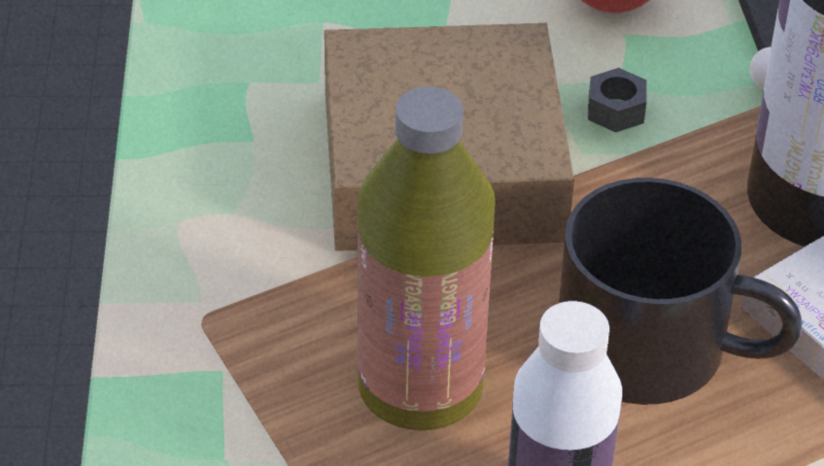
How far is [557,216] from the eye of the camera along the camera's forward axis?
3.804 feet

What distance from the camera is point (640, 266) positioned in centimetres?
114.6

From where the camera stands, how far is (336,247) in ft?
3.82

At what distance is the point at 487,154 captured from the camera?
115.2cm

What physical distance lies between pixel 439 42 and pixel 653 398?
248mm

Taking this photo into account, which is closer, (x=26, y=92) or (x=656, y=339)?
(x=656, y=339)

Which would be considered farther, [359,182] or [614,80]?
[614,80]

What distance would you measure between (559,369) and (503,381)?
15.9 cm

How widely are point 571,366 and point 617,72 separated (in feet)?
1.12

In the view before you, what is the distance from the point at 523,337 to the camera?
1.13 metres

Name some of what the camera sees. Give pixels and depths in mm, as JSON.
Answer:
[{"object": "nut", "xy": [621, 90], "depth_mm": 1253}, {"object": "box", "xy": [494, 118], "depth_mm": 1171}]

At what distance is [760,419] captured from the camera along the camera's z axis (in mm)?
1092

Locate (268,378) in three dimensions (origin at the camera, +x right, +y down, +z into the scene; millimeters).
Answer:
(-72, 73, 1105)

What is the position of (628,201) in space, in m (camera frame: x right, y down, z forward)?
(0.110, -0.016, 1.110)

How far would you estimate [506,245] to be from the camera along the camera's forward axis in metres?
1.17

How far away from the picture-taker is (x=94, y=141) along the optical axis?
2510mm

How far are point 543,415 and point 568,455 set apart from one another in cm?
2.6

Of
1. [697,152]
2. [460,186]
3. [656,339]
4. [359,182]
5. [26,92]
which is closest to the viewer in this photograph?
[460,186]
